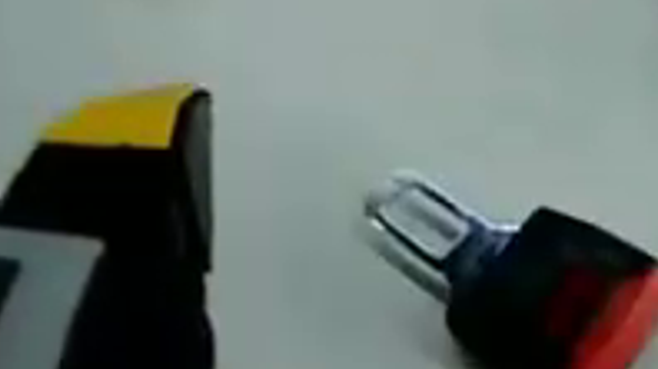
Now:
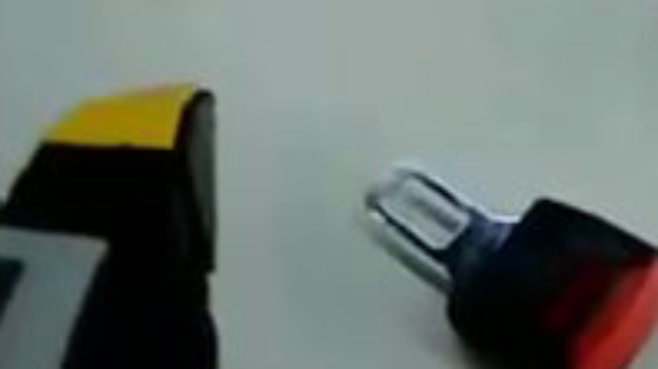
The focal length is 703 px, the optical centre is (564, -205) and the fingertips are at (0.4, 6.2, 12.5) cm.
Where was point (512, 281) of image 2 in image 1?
[508, 289]
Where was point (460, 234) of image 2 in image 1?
[459, 243]
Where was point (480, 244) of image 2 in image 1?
[479, 252]
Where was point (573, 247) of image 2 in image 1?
[567, 255]
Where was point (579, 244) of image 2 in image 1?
[574, 252]
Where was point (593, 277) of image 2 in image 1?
[589, 286]
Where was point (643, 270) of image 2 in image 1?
[640, 279]
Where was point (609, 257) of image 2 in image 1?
[606, 266]
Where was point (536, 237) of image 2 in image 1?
[533, 245]
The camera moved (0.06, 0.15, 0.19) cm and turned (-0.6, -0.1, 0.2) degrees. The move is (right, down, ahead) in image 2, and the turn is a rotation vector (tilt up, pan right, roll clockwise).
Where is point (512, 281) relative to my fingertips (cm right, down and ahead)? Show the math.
In image 1: (508, 289)
Lens distortion: too large to triangulate
Estimated depth: about 13.9 cm
Right of the camera: about -1.3 cm
Down from the camera: about 11.7 cm
From the fingertips = (right, down, depth) - fingertips = (-1.3, 11.7, 13.9) - (0.4, 6.2, 12.5) = (-1.7, 5.5, 1.4) cm
Would the fingertips close on that exact spot? no
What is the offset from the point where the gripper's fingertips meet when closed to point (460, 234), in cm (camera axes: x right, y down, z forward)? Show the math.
In image 1: (459, 243)
Lens distortion: too large to triangulate
Estimated depth: about 16.9 cm
Right of the camera: about -3.0 cm
Down from the camera: about 12.4 cm
From the fingertips = (right, down, depth) - fingertips = (-3.0, 12.4, 16.9) - (0.4, 6.2, 12.5) = (-3.4, 6.2, 4.4) cm
Would the fingertips close on that exact spot? no
